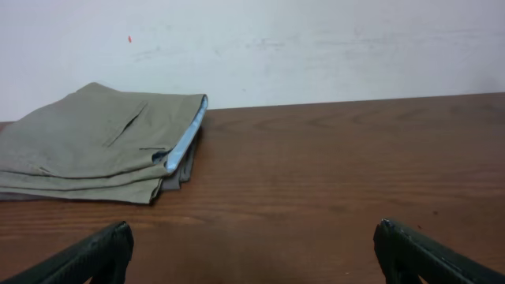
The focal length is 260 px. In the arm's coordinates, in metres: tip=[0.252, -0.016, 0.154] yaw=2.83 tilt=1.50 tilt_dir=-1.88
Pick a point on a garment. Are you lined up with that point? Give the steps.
Garment: pixel (84, 149)
Where the gripper would land if it went straight down: below the picture
Error right in the picture ≈ -0.275 m
Error up in the picture ≈ 0.281 m
Picture right, in the arm's axes = (cos(yaw), sin(yaw)) = (cos(2.83), sin(2.83)) = (-0.952, 0.307)
Picture up, in the arm's axes = (-sin(yaw), cos(yaw)) = (-0.307, -0.952)
Move = error right * picture right + error up * picture up = -0.275 * (-0.952, 0.307) + 0.281 * (-0.307, -0.952) = (0.176, -0.352) m
Target = tip + move = (0.252, -0.016) + (0.176, -0.352) = (0.428, -0.368) m
Length of the move = sqrt(0.176^2 + (-0.352)^2) = 0.394 m
Lined up (within 0.02 m)? 0.394 >= 0.02, so no
